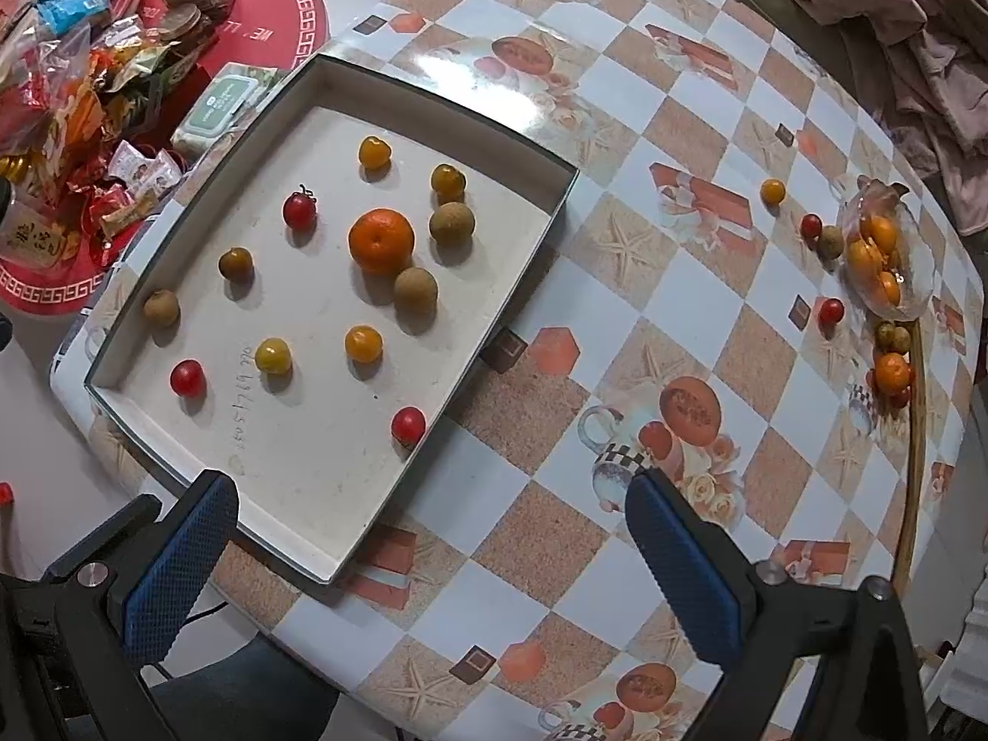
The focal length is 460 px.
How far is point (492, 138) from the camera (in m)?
0.284
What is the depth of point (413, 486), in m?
0.268
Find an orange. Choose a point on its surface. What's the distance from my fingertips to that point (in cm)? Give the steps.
Where the fingertips would meet: pixel (433, 469), depth ≈ 12.9 cm
Orange: pixel (380, 237), depth ≈ 25.7 cm
Ahead = object depth - fingertip depth = 25.7 - 12.9 = 12.8 cm
Right of the fingertips ≈ -2.9 cm
Down from the fingertips ≈ -9.6 cm
Distance = √(ahead² + right² + down²) = √(12.8² + (-2.9)² + (-9.6)²) = 16.3 cm
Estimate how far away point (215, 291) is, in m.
0.287
